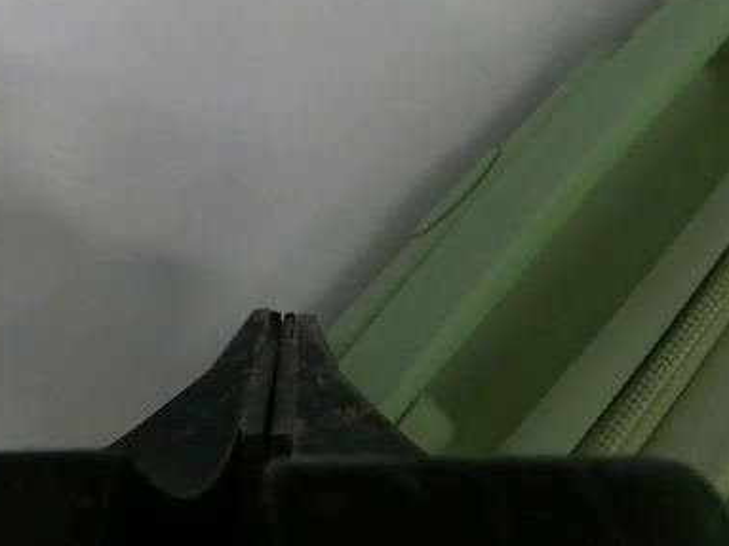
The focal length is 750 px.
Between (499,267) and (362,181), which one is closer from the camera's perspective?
(499,267)

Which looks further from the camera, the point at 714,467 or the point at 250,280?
the point at 250,280

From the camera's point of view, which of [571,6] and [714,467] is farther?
[571,6]

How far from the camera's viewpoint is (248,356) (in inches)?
4.51

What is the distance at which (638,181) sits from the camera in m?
0.208

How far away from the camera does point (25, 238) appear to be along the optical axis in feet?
0.653

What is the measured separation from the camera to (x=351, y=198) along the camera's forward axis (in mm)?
245

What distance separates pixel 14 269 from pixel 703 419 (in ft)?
0.593

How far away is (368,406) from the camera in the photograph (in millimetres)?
96

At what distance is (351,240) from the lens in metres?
0.247

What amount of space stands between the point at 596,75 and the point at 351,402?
0.566ft

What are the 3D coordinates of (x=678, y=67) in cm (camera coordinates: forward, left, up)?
(20.0, -8.3, 5.5)

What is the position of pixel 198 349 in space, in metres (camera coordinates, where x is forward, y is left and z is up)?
(0.227, 0.051, -0.023)

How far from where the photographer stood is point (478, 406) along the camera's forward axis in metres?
0.195

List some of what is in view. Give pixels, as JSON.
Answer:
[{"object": "green side handle", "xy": [594, 139]}]

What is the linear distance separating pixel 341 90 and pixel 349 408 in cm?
16.2

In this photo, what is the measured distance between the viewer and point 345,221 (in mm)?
245

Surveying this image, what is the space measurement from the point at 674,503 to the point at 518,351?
168mm
